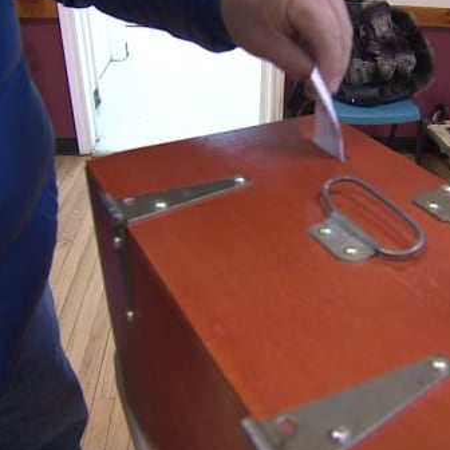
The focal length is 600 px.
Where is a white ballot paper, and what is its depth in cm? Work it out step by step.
Pixel: (326, 118)
Opposite edges: (315, 66), (338, 158)
Apparent size = sqrt((338 - 315)^2 + (158 - 66)^2) = 95 px
Physical size: about 8.8 cm
Depth = focal length * physical size / apparent size = 600 * 8.8 / 95 = 55.6 cm
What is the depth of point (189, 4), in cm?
52.5
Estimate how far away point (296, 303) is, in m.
0.411
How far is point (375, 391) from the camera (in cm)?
36.5
